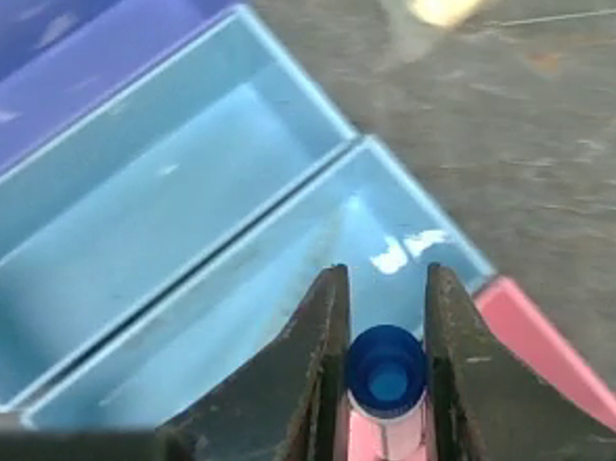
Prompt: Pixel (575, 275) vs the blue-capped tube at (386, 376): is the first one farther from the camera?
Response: yes

